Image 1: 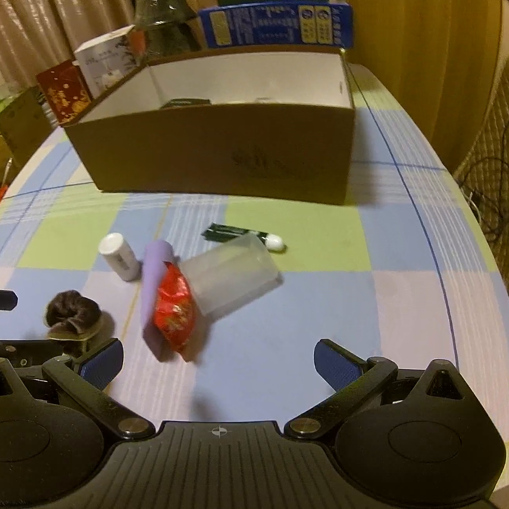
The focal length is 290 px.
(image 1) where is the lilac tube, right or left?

Left

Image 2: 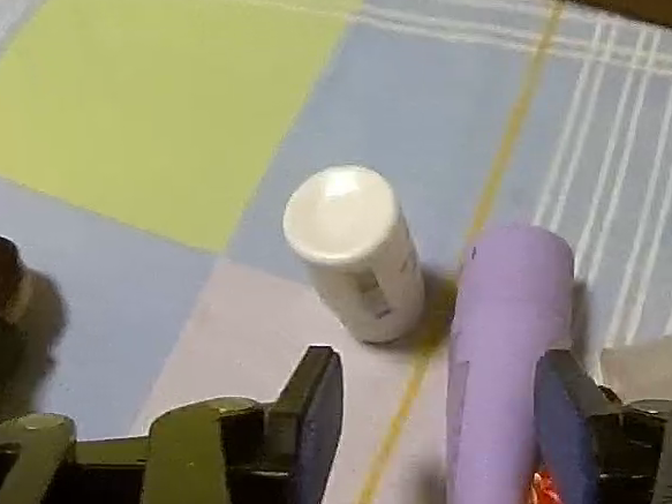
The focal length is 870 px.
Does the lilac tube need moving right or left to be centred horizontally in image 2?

Left

